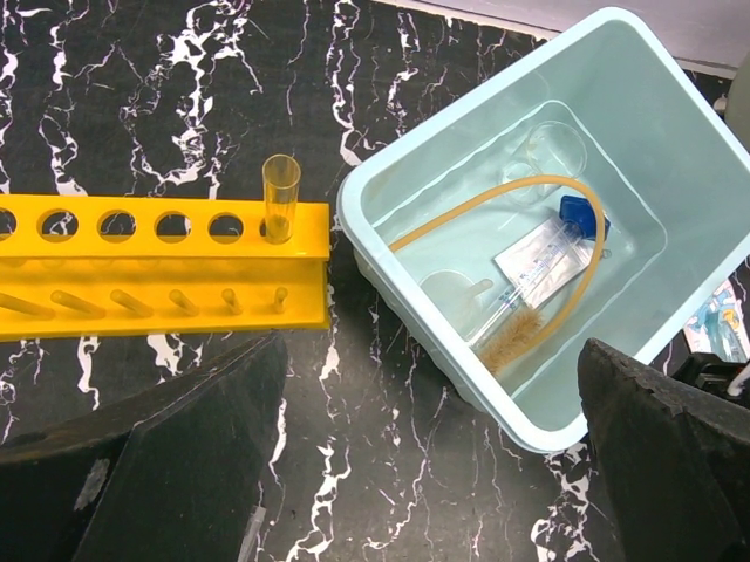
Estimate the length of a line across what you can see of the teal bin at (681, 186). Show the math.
Actual size ≈ 21.1 cm
Edges: (463, 97), (663, 347)
Size in the image = √((663 - 463)² + (347 - 97)²) = 320 px
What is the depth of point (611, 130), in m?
0.461
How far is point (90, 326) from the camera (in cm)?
36.2
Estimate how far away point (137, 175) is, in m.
0.406
